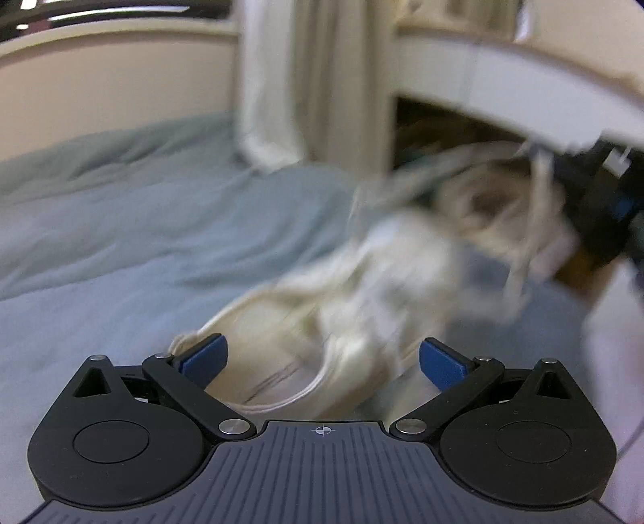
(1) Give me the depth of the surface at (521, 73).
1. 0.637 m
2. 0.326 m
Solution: 2
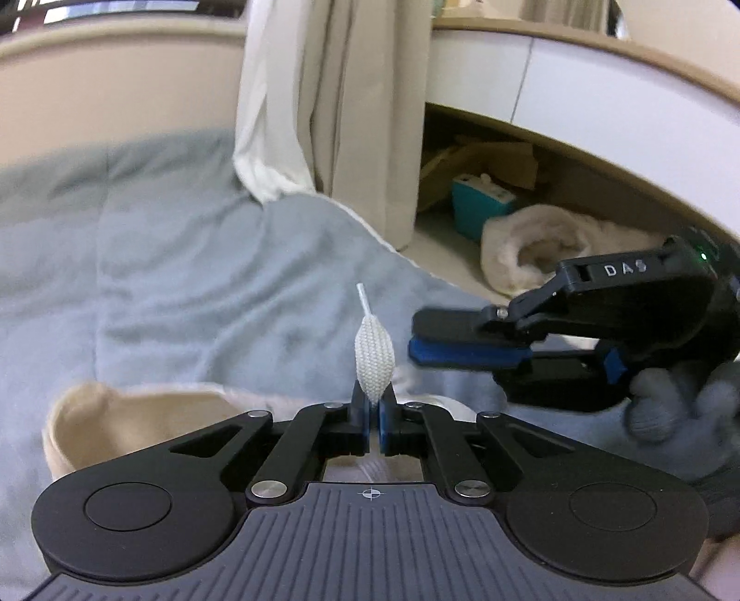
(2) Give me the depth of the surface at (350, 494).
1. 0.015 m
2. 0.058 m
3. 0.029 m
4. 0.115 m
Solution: 2
